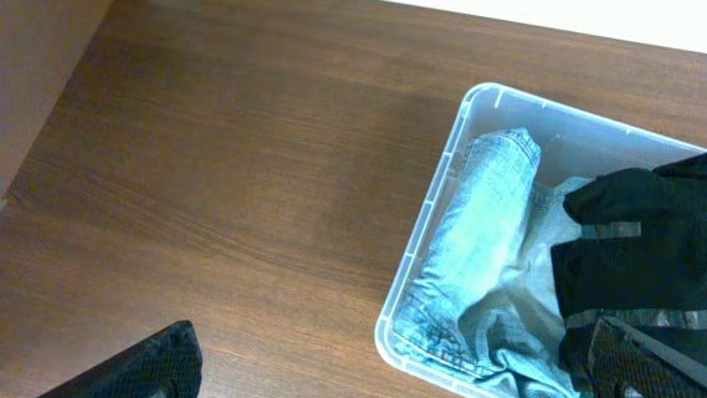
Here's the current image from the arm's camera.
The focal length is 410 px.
Please report the distance between the lens and the container at [592, 146]. [cm] No need to be exact. Write numbers in words.
=> Forty-one centimetres.
how much to nudge the hand left or right for the pale denim at [478, 321]
[cm] No need to be exact. Write numbers in words.
=> Seven centimetres to the right.
For alignment with the black garment at [655, 270], would you move the gripper left or right?
=> Right.
